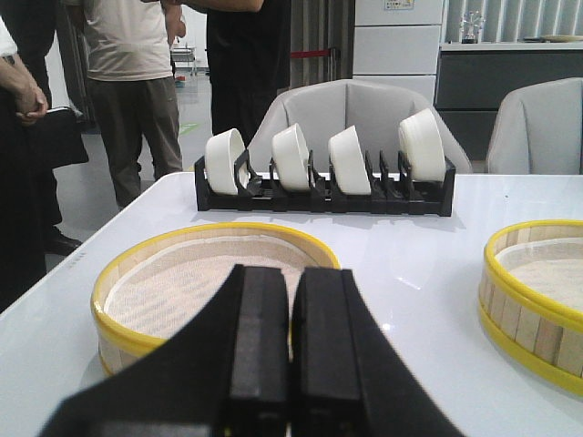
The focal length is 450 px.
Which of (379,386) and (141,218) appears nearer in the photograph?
(379,386)

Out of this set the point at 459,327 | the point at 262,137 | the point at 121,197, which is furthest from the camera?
the point at 121,197

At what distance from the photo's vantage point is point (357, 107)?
1.036 meters

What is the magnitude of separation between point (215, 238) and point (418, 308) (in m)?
0.235

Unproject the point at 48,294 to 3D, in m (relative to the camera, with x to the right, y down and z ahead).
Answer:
(-0.271, 0.107, 0.501)

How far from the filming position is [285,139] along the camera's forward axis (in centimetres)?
71.2

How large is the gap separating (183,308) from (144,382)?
376 mm

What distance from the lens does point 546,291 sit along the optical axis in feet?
1.412

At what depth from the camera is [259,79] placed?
1.554 metres

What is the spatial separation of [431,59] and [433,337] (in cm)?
290.7

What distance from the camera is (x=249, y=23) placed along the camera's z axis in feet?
4.865

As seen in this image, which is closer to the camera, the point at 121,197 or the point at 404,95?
the point at 404,95

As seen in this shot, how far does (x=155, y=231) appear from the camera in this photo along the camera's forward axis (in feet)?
2.146

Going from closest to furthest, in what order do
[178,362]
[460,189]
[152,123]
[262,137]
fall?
[178,362] < [460,189] < [262,137] < [152,123]

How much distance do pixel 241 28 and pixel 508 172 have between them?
97.2 centimetres

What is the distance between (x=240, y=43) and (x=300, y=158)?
3.141 ft

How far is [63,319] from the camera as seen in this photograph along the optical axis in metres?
0.459

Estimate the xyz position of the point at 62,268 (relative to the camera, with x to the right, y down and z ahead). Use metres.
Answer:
(-0.285, 0.087, 0.559)

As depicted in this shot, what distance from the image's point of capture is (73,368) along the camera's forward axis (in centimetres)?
39.0

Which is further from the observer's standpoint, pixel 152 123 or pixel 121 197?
pixel 121 197

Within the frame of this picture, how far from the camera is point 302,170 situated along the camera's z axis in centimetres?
70.0

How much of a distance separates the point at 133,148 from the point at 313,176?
1833 millimetres

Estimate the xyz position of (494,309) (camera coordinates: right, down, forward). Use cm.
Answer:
(18.2, 10.0, 40.5)
